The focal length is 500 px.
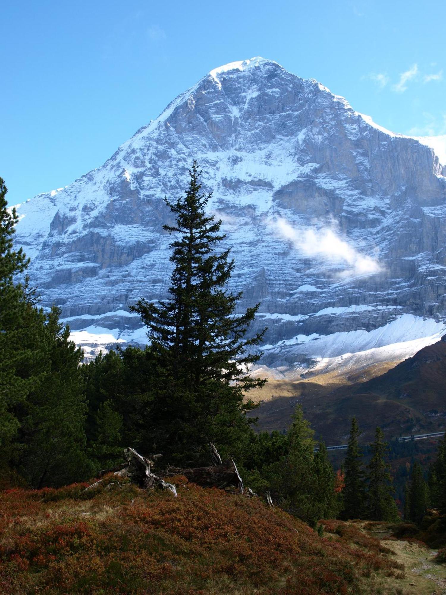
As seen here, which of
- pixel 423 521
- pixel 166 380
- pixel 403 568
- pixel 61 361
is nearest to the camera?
pixel 403 568

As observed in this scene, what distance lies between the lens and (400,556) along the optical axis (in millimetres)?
23562

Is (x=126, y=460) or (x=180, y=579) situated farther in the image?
(x=126, y=460)

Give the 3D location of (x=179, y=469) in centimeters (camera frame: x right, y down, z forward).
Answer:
(-176, 696, 2014)

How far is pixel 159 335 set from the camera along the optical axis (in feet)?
82.0

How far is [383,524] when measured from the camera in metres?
45.8

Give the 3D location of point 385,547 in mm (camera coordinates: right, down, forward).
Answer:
(8272, 12745, 25297)

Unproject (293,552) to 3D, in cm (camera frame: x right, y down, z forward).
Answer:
(222, 797, 1552)

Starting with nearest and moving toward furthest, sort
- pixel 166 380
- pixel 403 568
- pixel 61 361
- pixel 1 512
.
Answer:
pixel 1 512
pixel 403 568
pixel 166 380
pixel 61 361

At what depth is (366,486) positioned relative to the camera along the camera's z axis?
210 ft

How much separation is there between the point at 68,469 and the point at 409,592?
18139 millimetres

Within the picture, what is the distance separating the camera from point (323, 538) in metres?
20.2

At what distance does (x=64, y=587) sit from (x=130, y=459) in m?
7.57

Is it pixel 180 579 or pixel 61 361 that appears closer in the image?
pixel 180 579

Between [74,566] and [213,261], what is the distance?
617 inches

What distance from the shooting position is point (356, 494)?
64.3 m

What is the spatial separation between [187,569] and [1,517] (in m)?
5.60

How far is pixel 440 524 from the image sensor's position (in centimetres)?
3322

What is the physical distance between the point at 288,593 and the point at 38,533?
6.68m

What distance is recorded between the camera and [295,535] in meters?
17.1

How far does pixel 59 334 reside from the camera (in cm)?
3178

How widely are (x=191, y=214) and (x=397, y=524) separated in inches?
1333

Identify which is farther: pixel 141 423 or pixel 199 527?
pixel 141 423
